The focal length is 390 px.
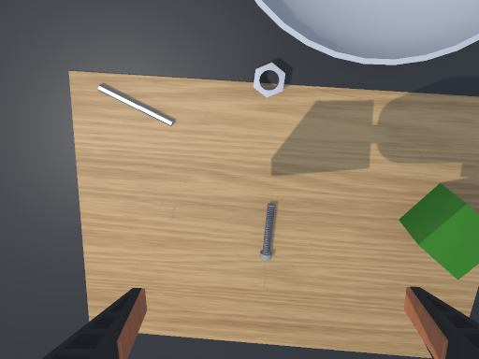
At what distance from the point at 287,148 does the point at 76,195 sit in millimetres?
163

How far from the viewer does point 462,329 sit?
5.17 inches

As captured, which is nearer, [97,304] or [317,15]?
[317,15]

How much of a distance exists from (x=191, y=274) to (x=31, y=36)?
206 mm

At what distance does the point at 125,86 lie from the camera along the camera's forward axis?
26.9cm

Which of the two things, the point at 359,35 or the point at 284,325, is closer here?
the point at 359,35

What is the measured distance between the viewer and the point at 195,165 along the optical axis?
0.28 meters

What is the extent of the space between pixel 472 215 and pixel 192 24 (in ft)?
0.70

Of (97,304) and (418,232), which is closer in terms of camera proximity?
(418,232)

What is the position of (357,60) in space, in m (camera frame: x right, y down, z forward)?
(0.064, -0.065, 0.215)

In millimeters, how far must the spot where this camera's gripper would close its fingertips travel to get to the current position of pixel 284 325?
174

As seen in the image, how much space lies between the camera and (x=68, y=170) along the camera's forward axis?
0.29 metres

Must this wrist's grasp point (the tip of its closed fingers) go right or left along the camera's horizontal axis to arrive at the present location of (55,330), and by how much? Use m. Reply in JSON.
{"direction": "left", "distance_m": 0.175}

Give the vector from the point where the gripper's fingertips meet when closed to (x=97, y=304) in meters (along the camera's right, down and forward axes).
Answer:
(-0.133, 0.054, 0.162)

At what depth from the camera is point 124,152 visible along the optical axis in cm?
28.5

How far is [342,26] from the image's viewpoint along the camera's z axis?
231 mm

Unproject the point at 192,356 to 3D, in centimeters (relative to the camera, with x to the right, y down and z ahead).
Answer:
(-4.1, 15.4, 34.3)

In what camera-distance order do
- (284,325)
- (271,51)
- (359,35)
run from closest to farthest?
(359,35), (271,51), (284,325)

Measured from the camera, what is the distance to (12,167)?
29.5 centimetres

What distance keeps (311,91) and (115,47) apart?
134mm

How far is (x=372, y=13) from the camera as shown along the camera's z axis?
0.772ft

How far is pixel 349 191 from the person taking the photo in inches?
11.22

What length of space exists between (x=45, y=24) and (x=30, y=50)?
2.1cm

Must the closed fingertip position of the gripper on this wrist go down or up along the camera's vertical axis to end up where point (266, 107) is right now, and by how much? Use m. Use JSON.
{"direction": "up", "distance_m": 0.100}

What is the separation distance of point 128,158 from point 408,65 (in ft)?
0.66

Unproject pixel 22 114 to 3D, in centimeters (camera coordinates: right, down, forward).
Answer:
(-15.4, -4.6, 28.1)

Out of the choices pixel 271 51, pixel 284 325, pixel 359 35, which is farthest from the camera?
pixel 284 325
